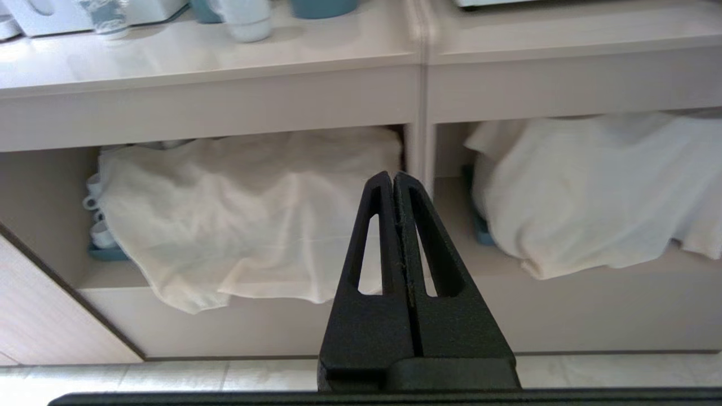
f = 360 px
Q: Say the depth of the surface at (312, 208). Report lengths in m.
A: 0.777 metres
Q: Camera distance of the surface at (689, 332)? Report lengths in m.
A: 0.940 metres
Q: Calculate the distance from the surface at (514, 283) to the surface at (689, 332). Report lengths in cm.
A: 54.8 centimetres
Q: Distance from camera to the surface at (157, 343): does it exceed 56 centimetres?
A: Yes
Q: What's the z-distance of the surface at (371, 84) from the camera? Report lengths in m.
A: 0.501 metres
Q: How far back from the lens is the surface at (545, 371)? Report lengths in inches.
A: 41.1 inches
